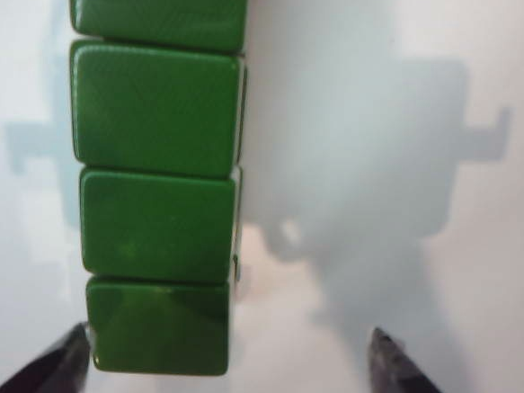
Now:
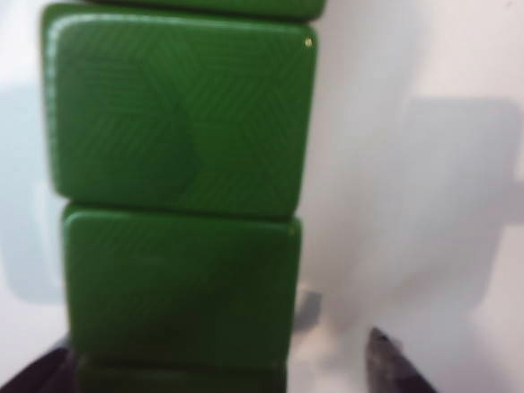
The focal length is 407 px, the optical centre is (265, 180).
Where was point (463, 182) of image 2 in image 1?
[370, 170]
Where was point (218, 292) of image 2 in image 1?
[179, 228]
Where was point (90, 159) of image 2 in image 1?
[98, 137]
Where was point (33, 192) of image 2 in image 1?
[50, 174]
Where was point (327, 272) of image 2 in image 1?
[273, 239]
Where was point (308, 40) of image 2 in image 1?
[233, 66]
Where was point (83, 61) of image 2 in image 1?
[96, 76]
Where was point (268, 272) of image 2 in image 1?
[212, 214]
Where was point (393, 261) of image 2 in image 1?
[322, 231]
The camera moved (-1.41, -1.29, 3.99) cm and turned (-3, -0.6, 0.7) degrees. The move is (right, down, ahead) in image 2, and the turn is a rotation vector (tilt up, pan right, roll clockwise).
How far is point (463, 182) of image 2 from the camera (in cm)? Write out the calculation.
Same point in image 1: (370, 170)
Lens distortion: small
Corrected for the turn = (370, 170) rotated by (3, 0.6, -0.7) degrees = (375, 147)
Parallax in x = 375 − 463 = -88 px
Pixels from centre = 375 − 265 = 110 px
Depth = (focal length × move right − pixels from centre × move ahead) / parallax = (407 × (-1.41) − 110 × 3.99) / (-88) = (-573.87 − 438.9) / (-88) = -1012.77 / (-88) = 11.5 cm
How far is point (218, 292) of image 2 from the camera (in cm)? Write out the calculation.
Same point in image 1: (179, 228)
Lens distortion: small
Corrected for the turn = (179, 228) rotated by (3, 0.6, -0.7) degrees = (184, 207)
Parallax in y = 207 − 292 = -85 px
Pixels from centre = 207 − 180 = 27 px
Depth = (focal length × move down − pixels from centre × move ahead) / parallax = (407 × (-1.29) − 27 × 3.99) / (-85) = (-525.03 − 107.73) / (-85) = -632.76 / (-85) = 7.4 cm
